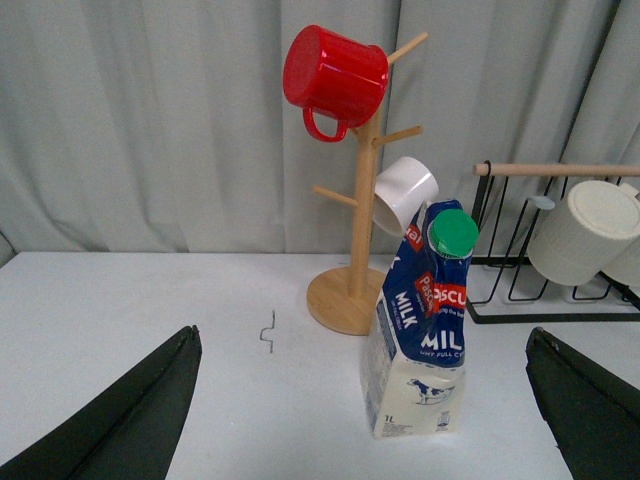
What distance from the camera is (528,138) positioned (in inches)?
19.29

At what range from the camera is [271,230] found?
56.6 centimetres

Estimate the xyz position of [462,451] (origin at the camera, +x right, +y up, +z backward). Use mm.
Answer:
(122, -175, -337)

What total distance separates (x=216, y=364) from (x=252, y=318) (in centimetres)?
7.8

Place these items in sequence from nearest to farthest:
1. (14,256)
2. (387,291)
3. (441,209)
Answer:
(441,209) → (387,291) → (14,256)

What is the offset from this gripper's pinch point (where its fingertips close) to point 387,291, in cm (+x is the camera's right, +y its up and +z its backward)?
(4.9, -1.7, -24.0)

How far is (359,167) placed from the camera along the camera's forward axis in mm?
408

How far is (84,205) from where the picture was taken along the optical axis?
1.770 feet

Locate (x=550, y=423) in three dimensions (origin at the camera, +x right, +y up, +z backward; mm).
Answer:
(53, -41, -91)

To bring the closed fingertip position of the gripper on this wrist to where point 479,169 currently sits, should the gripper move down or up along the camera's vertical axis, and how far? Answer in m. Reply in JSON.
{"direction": "up", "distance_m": 0.106}

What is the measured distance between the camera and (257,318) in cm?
48.2

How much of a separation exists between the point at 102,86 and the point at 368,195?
12.58 inches

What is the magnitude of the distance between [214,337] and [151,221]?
21.0 cm

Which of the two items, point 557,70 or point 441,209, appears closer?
point 441,209

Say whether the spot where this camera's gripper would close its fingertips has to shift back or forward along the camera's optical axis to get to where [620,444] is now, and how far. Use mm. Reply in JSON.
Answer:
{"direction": "back", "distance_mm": 29}

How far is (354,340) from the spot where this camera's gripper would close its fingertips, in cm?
36.2

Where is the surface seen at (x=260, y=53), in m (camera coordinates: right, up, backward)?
(-0.064, 0.210, -0.432)

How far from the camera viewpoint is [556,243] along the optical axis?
424 millimetres

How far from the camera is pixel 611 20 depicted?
1.420 ft

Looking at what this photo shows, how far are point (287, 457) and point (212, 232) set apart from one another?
0.330 meters

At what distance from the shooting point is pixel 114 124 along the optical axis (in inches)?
18.38

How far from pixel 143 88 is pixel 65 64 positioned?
7.9 centimetres

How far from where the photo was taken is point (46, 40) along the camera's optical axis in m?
0.415

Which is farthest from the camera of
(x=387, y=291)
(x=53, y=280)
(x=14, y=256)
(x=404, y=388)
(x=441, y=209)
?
(x=14, y=256)

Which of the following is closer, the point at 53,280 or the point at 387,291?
the point at 387,291

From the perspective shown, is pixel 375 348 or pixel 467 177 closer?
pixel 375 348

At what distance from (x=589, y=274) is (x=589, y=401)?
43.3 centimetres
